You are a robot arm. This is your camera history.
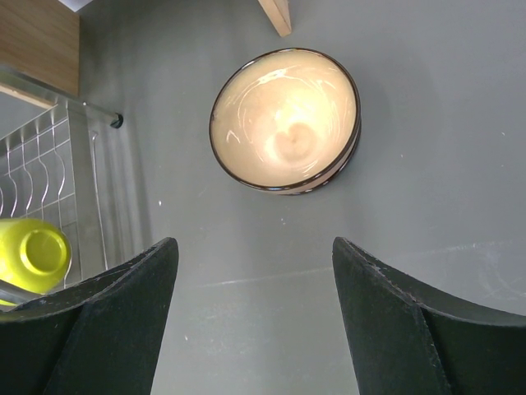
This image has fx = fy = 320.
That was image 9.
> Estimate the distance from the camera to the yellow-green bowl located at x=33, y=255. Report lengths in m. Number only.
0.381
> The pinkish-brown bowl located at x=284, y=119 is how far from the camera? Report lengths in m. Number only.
0.319
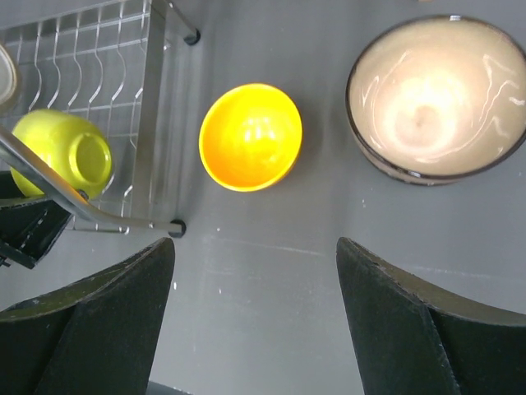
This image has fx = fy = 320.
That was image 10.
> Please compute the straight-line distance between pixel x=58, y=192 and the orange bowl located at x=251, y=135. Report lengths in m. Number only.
0.196
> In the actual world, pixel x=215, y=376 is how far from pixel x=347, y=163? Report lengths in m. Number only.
0.281
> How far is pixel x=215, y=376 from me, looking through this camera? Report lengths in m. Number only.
0.363
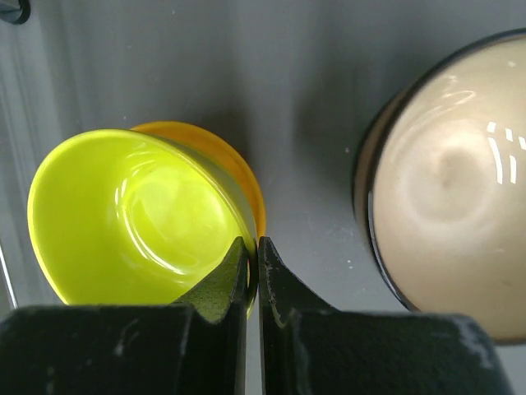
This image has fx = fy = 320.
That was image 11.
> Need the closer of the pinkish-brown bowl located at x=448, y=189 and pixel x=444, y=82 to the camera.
pixel x=444, y=82
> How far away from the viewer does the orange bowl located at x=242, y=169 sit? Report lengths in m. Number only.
0.210
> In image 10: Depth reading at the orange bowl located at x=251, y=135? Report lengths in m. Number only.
0.361
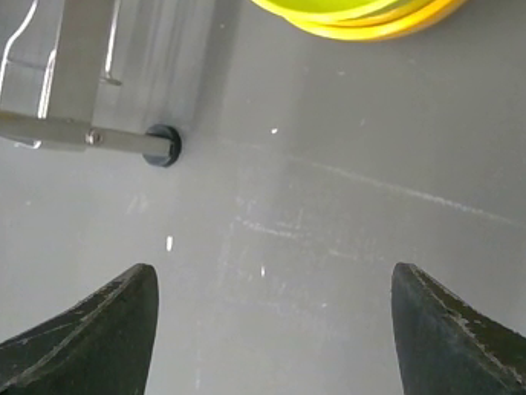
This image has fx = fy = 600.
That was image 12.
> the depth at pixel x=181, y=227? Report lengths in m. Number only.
0.337
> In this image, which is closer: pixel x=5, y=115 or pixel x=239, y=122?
pixel x=5, y=115
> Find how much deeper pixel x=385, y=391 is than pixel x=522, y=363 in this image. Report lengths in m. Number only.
0.192
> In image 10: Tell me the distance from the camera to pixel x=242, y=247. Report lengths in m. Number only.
0.373
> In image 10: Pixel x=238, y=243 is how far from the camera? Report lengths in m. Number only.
0.376
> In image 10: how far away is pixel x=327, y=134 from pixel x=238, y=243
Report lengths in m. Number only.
0.160
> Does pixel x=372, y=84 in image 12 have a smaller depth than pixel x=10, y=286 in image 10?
Yep
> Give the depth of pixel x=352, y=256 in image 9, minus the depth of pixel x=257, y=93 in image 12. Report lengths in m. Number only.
-0.194
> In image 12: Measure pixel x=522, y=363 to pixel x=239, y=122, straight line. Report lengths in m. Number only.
0.246
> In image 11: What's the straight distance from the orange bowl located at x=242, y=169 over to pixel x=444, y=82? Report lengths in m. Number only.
0.121
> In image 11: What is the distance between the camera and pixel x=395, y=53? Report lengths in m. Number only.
0.213
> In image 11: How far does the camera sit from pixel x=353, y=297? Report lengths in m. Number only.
0.252
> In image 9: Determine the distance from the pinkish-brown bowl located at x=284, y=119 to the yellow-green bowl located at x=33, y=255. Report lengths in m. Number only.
0.336
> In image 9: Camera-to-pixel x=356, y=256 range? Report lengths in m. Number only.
0.116
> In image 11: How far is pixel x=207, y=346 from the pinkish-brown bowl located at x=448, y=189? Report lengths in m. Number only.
0.184
